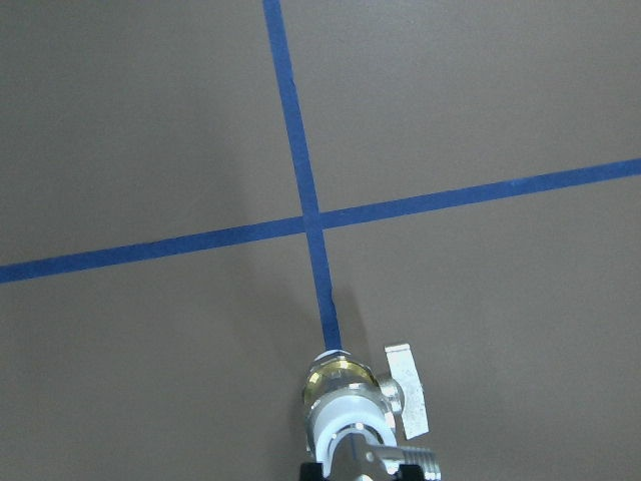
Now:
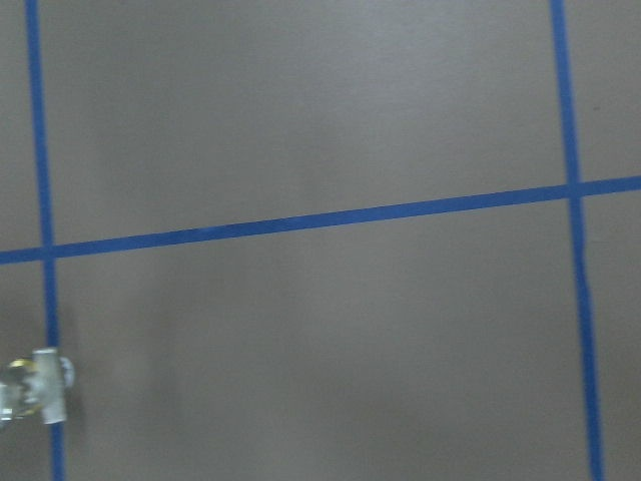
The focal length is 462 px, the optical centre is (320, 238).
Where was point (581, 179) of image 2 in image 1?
out of view
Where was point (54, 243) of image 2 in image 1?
[319, 209]
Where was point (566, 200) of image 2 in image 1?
out of view
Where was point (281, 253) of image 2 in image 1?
[605, 202]
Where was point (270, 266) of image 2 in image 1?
[593, 219]
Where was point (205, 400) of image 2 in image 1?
[526, 385]
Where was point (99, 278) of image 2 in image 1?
[384, 250]
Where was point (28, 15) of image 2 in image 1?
out of view
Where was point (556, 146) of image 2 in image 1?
out of view
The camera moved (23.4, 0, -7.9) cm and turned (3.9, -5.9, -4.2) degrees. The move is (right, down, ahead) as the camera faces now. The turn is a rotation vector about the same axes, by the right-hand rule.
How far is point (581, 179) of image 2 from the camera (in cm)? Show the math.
Match in image 1: out of view, so can't triangulate
Depth by eye: about 33.5 cm
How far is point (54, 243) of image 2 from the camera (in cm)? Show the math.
Match in image 1: (319, 209)
Lens distortion: small
Corrected for the turn = (319, 209) rotated by (-3.9, 5.9, 4.2) degrees = (368, 242)
Parallax in x = 368 - 54 = 314 px
Pixels from centre = 368 - 320 = 48 px
Depth = (focal length * move right - pixels from centre * move ahead) / parallax = (462 * 23.4 - 48 * (-7.9)) / 314 = (10810.8 - (-379.2)) / 314 = 11190 / 314 = 35.6 cm
